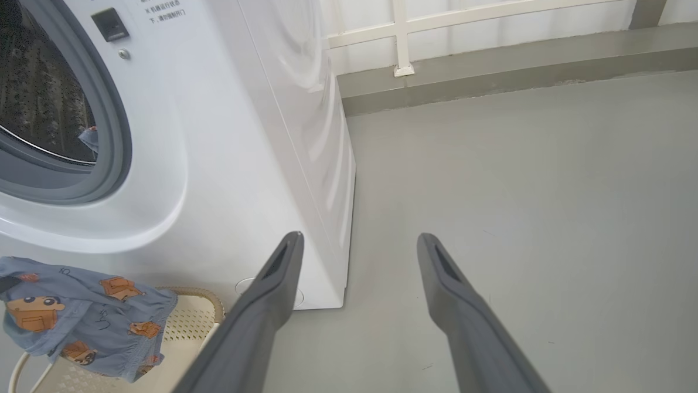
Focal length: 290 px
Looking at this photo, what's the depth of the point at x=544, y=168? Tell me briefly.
The depth is 602 millimetres.
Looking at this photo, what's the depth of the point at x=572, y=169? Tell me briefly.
The depth is 577 millimetres.
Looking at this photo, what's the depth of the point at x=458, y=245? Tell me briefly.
The depth is 505 millimetres.
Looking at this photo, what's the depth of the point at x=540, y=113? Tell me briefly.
The depth is 755 millimetres.
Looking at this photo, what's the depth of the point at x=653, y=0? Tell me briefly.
The depth is 864 millimetres.
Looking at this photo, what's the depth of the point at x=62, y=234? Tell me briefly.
The depth is 390 millimetres.
